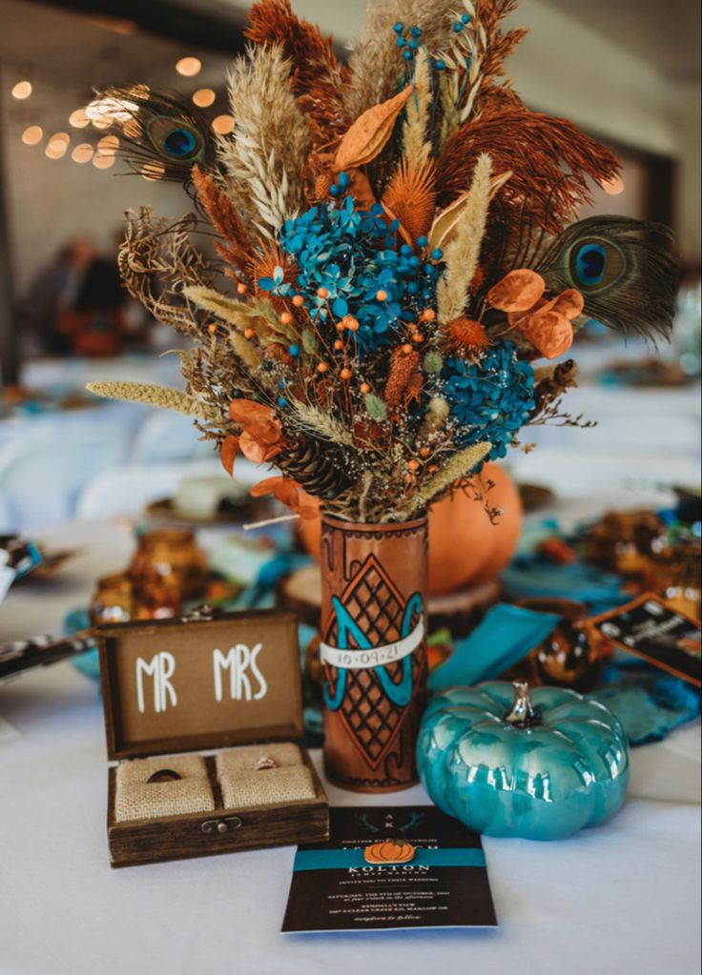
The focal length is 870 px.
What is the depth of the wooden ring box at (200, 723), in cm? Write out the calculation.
Edge pixels: (212, 615), (212, 856)
Physical span ≈ 26.2 cm
Span in the image = 856 − 615 = 241 px
Depth = focal length × physical span / span in the image = 870 × 26.2 / 241 = 94.6 cm
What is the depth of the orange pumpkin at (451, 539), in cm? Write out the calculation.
Edge pixels: (308, 553), (522, 506)
Physical span ≈ 31.1 cm
Span in the image = √((522 − 308)² + (553 − 506)²) = 219 px
Depth = focal length × physical span / span in the image = 870 × 31.1 / 219 = 123.5 cm
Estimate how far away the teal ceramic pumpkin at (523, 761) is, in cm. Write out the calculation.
Edge pixels: (416, 761), (629, 761)
Physical span ≈ 19.4 cm
Span in the image = 629 − 416 = 213 px
Depth = focal length × physical span / span in the image = 870 × 19.4 / 213 = 79.2 cm
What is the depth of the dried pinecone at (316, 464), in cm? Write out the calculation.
Edge pixels: (283, 448), (343, 492)
Physical span ≈ 6.8 cm
Span in the image = √((343 − 283)² + (492 − 448)²) = 74 px
Depth = focal length × physical span / span in the image = 870 × 6.8 / 74 = 79.9 cm
